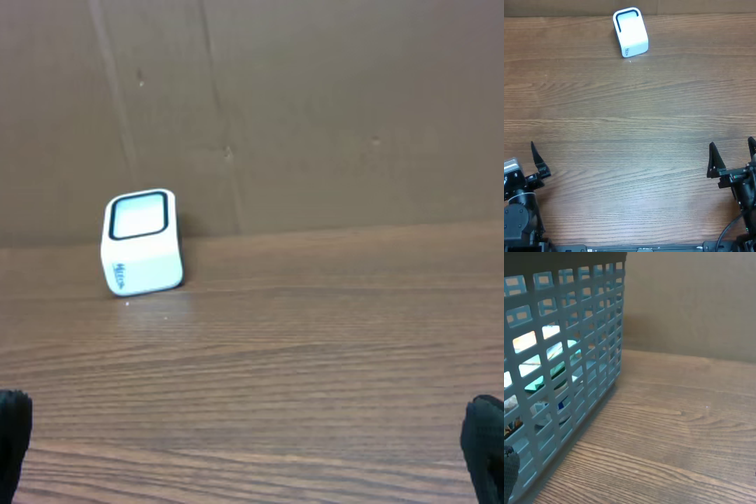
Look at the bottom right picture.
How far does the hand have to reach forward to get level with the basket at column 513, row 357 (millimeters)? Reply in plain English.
Looking down the gripper's axis, the fingertips are behind the basket at column 513, row 357 by 108 mm.

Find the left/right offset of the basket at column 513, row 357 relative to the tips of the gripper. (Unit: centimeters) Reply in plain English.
The lateral shift required before the jaws line up with the basket at column 513, row 357 is 10.1 cm left.

